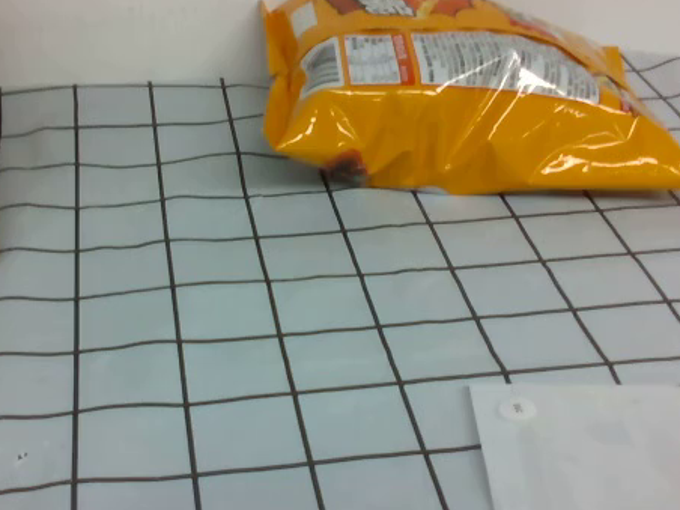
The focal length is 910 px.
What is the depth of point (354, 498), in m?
0.374
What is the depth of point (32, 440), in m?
0.391
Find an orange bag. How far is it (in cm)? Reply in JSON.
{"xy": [403, 91], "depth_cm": 49.3}
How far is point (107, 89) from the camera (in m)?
0.622
